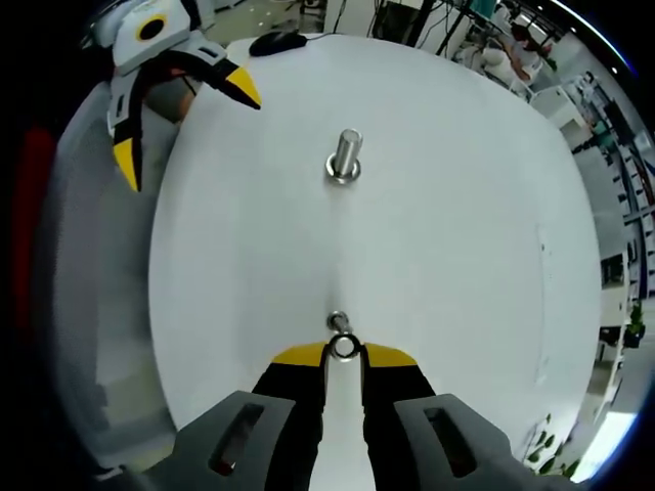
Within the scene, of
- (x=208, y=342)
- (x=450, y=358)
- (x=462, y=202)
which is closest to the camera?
(x=208, y=342)

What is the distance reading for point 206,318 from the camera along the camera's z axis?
184 millimetres

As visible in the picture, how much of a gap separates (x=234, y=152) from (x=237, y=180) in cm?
4.0

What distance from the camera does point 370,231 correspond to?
218 millimetres

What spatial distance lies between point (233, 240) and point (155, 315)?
136 mm

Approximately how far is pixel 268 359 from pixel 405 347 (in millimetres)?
139

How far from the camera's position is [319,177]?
0.730 ft

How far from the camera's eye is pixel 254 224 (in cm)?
20.6

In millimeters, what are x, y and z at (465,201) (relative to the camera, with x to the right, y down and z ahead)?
(169, -64, 241)

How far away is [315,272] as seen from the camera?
205 mm

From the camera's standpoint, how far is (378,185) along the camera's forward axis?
0.749ft

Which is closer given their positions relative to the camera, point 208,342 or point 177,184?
point 208,342

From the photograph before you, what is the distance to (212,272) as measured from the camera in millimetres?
193

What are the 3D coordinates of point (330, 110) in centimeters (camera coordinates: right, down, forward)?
(-0.6, -18.2, 24.2)

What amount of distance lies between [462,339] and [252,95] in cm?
34.0

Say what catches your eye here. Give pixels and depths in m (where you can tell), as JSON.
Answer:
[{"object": "small bolt", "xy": [338, 322], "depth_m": 0.188}, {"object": "small washer", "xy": [345, 349]}, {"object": "large bolt", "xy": [348, 155], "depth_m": 0.176}]

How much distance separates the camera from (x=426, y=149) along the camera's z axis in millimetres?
247
